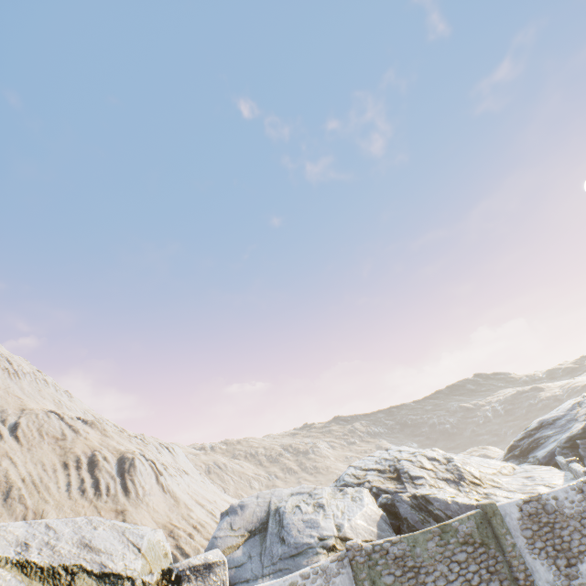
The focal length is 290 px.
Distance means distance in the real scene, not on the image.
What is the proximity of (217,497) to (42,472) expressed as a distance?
23.4 meters

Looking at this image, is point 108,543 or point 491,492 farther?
point 491,492

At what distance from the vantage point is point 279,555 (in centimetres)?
1333

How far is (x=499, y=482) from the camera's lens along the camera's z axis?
19.9m

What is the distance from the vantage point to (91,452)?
3644 cm

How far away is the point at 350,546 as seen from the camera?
12.3m

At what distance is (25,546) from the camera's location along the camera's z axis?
405 inches

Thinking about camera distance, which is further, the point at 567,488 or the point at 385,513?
the point at 385,513

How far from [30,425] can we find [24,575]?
3914cm

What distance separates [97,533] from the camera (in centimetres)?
1206

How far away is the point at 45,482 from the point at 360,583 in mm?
33883

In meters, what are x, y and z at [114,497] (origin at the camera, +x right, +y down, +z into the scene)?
(-18.45, 21.20, 30.36)

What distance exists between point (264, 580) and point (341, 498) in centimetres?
628

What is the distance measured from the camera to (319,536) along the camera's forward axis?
1366 cm

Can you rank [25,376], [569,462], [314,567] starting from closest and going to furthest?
1. [314,567]
2. [569,462]
3. [25,376]

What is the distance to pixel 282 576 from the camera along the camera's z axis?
1222 centimetres

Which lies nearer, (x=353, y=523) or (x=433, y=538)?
(x=433, y=538)

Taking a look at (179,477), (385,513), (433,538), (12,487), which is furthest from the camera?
(179,477)

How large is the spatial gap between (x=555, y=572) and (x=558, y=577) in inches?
5.6

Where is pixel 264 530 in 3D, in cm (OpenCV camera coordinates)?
(-157, 1291, 1592)

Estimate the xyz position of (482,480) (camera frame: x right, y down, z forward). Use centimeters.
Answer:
(1322, 1303, 2039)

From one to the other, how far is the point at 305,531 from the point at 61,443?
126 ft

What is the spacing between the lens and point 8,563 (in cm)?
958
